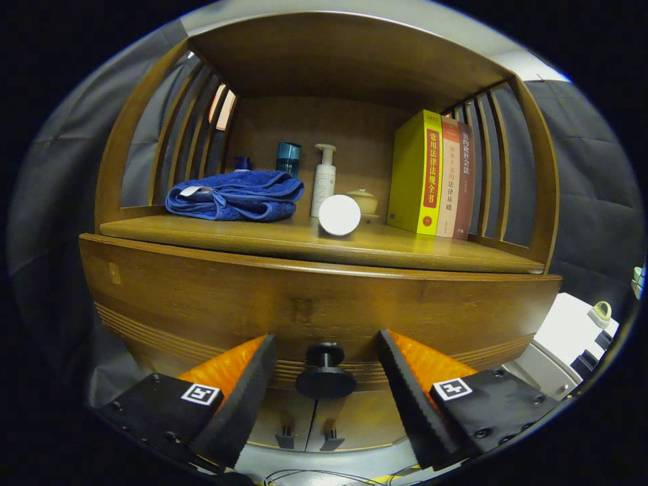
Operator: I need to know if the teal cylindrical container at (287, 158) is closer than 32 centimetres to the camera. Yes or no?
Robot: No.
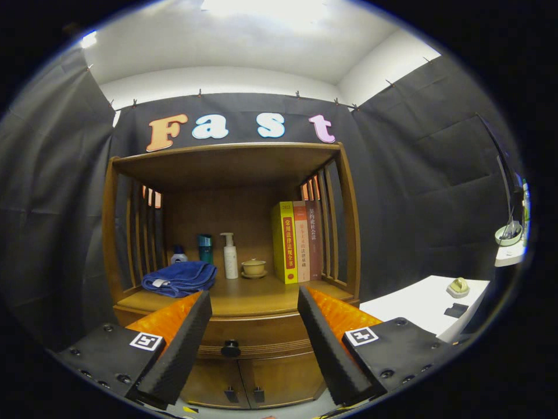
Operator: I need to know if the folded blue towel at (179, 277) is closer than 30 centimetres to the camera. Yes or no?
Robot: No.
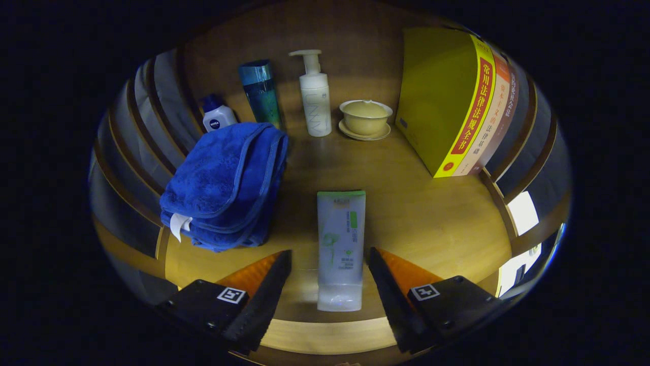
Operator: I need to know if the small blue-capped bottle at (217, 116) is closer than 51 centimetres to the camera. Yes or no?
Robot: Yes.
